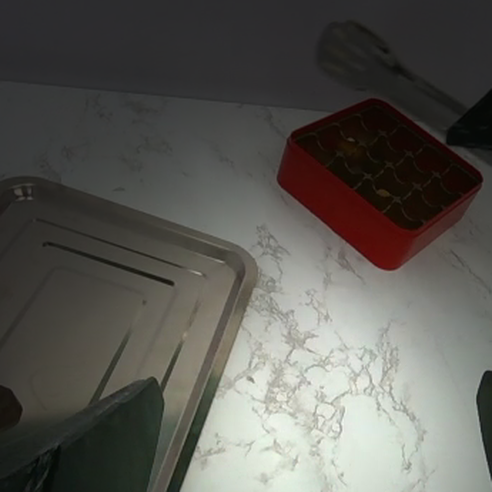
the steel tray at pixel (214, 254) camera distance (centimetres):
55.2
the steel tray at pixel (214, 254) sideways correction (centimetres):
left by 10.5
